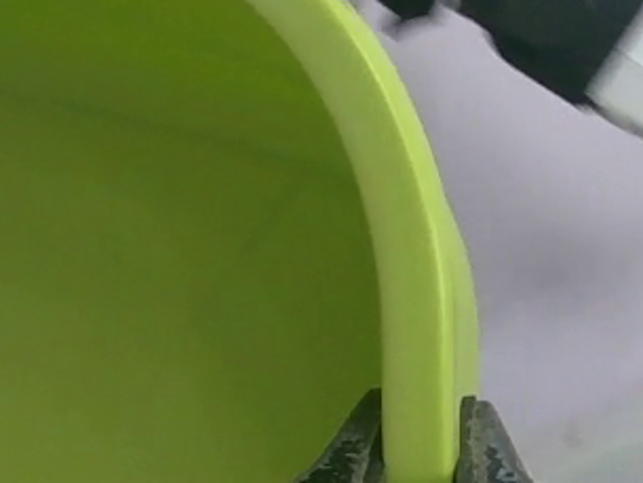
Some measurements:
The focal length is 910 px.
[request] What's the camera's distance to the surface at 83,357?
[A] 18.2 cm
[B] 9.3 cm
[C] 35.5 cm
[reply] [A] 18.2 cm
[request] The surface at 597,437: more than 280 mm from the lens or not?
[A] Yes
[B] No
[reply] [A] Yes
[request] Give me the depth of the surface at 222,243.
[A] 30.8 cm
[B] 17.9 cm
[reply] [B] 17.9 cm
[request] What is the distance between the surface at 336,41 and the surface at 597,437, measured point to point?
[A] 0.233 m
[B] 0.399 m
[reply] [B] 0.399 m
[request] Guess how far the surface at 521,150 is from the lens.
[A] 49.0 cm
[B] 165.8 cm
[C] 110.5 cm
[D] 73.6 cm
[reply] [D] 73.6 cm
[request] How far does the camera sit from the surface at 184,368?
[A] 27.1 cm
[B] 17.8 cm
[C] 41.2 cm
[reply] [B] 17.8 cm
